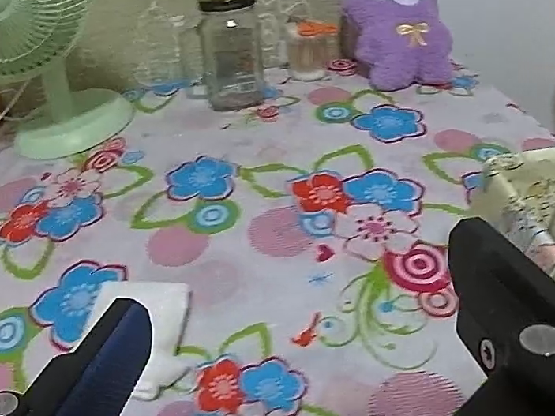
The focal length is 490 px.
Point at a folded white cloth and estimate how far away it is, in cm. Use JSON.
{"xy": [165, 318], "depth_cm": 28.6}
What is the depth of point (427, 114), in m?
0.57
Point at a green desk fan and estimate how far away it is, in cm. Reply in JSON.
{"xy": [7, 10], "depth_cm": 38.0}
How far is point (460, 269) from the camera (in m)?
0.10
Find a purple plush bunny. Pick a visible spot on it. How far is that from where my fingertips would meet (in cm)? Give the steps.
Where the fingertips would meet: at (339, 294), depth ≈ 13.1 cm
Purple plush bunny: at (398, 22), depth ≈ 62.0 cm
Forward = object depth - fingertip depth = 62.0 - 13.1 = 48.9 cm
Right of the fingertips ≈ 7.7 cm
Down from the fingertips ≈ -22.6 cm
Distance = sqrt(forward^2 + right^2 + down^2) = sqrt(48.9^2 + 7.7^2 + (-22.6)^2) = 54.4 cm
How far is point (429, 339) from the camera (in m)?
0.30
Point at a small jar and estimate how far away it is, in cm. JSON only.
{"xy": [310, 50], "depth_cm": 65.5}
